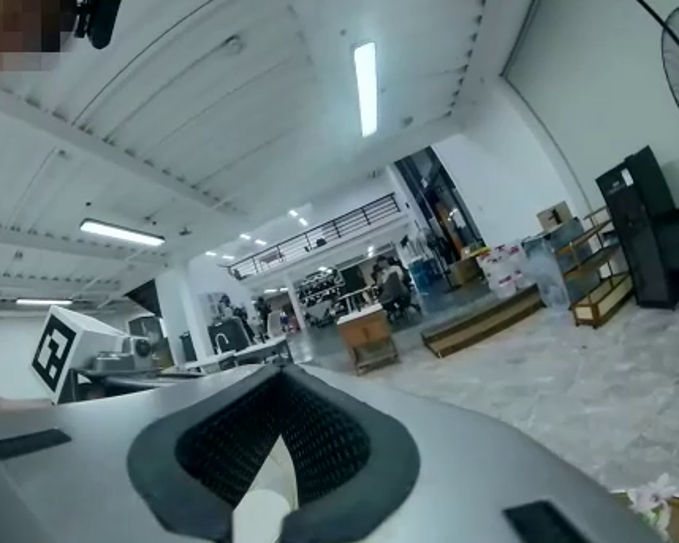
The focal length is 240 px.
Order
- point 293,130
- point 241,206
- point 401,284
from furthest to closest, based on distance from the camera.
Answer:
point 401,284, point 241,206, point 293,130

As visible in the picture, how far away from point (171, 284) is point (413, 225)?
602.2 centimetres

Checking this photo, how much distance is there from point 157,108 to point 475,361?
3673 mm

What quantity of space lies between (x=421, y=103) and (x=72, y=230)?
508.1cm

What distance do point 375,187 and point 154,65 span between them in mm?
5590

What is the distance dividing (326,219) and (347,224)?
535 mm

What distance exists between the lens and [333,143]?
2.97 metres

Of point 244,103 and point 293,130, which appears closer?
point 244,103

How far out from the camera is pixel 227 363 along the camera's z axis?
11.535ft

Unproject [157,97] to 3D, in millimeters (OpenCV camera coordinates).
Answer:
(-1328, -1344, 1197)

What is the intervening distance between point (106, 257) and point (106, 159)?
2.37m

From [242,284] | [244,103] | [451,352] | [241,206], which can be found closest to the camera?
[244,103]

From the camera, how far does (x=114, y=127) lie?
3.870 feet

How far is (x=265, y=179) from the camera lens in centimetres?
308.8

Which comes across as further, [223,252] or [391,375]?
[223,252]

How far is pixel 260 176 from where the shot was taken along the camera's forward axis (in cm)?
296.7

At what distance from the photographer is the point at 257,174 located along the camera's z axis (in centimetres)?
289.4

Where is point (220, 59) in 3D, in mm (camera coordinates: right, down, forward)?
(-786, -1560, 1209)

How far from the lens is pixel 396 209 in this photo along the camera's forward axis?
6.23 metres

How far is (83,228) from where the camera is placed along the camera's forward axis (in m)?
1.61

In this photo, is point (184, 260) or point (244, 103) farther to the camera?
point (184, 260)

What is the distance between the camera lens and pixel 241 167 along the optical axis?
2593 mm

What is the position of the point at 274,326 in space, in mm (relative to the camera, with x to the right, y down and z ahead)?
(-1132, 1011, 4139)
